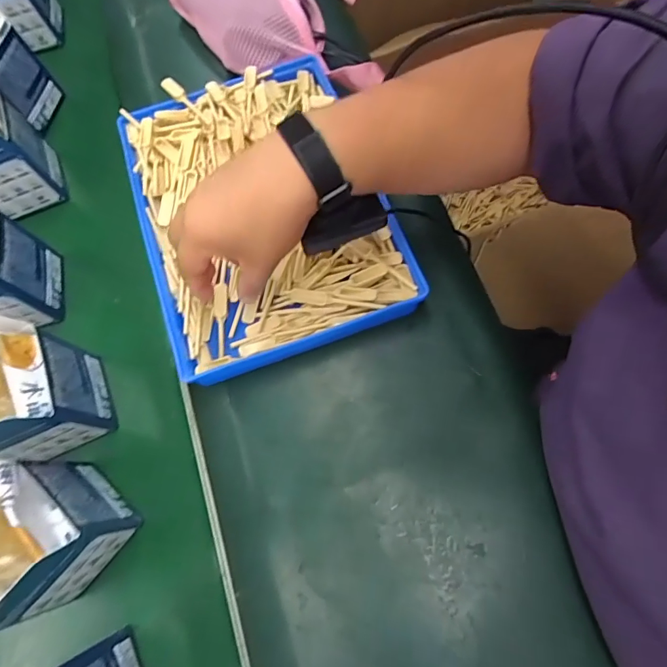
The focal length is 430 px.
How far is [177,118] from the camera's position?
18.30 inches

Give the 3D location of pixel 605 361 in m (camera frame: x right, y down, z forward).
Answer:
(0.173, 0.018, 0.275)

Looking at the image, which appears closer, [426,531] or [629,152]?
[629,152]

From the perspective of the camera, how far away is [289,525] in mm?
371

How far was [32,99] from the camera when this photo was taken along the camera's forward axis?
1.677 ft

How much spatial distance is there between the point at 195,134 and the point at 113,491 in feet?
1.18

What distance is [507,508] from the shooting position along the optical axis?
0.36m

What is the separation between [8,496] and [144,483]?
123mm

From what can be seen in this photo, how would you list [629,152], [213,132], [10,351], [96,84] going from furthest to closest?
1. [96,84]
2. [213,132]
3. [10,351]
4. [629,152]

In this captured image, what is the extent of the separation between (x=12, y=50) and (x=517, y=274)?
69.6 cm

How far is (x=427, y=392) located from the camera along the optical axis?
0.40 metres

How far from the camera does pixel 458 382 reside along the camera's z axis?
403 millimetres

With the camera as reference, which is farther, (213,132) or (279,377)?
(213,132)

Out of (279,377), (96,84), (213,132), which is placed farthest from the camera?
(96,84)

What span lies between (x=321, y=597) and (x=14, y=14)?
2.453 feet

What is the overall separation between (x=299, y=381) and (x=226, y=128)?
0.27 meters

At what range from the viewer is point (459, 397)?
1.310 feet

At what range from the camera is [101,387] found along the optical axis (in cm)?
41.3

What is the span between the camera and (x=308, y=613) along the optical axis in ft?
1.16

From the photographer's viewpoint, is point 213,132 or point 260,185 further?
point 213,132

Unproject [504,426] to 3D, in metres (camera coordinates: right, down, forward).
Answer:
(0.153, 0.083, 0.387)

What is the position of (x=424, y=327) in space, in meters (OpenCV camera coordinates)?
(0.087, -0.006, 0.416)

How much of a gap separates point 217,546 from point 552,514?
280 millimetres
